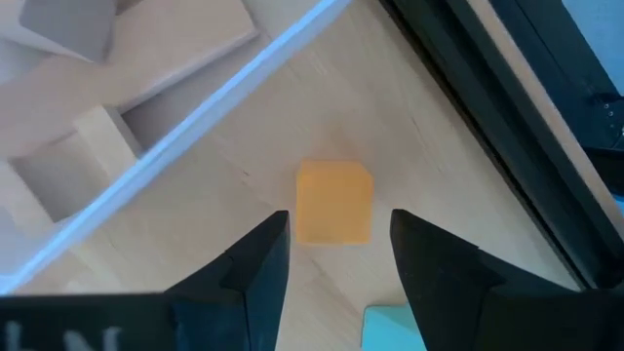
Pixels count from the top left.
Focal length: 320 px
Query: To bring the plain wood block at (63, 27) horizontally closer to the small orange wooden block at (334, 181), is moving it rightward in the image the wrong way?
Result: No.
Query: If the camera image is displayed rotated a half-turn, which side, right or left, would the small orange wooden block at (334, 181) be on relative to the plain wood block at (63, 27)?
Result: Left.
